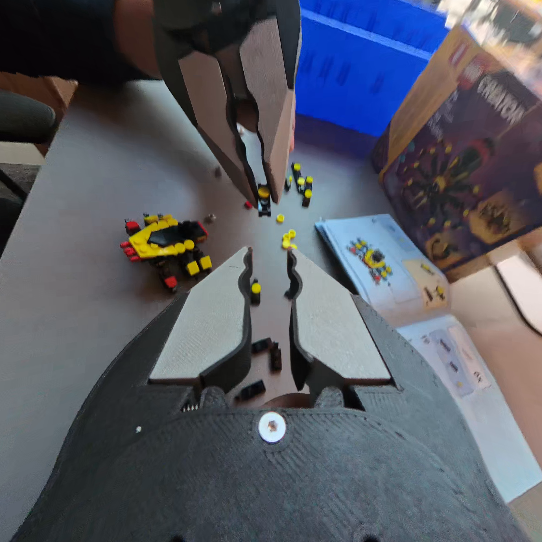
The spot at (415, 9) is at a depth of 35.9cm.
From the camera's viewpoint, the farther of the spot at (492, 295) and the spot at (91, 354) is the spot at (492, 295).
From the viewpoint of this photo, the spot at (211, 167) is 25.8cm away.
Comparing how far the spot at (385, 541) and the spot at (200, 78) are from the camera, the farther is the spot at (200, 78).
